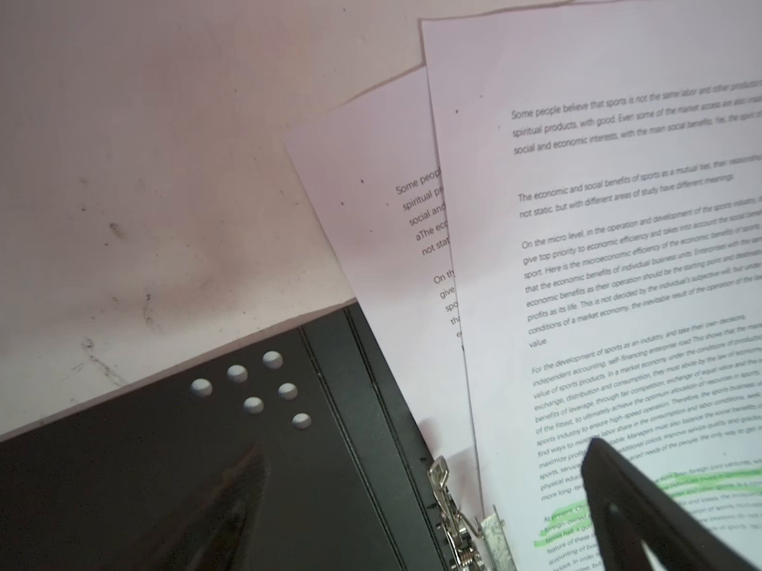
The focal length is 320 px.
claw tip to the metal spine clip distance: 10cm
